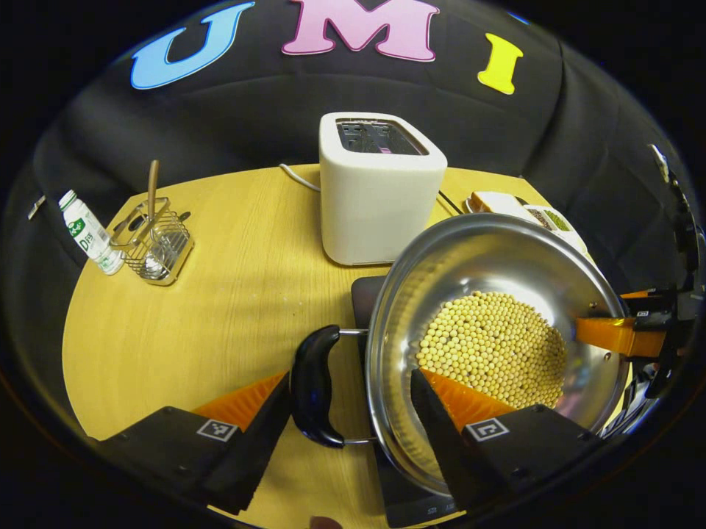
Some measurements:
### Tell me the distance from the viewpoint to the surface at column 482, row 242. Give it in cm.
19.3

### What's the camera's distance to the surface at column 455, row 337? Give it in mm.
190

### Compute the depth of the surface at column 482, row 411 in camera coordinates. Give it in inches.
3.0

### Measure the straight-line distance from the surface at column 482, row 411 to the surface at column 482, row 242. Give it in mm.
165

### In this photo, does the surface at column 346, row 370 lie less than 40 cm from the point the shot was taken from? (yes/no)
yes

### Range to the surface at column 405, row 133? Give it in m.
0.247

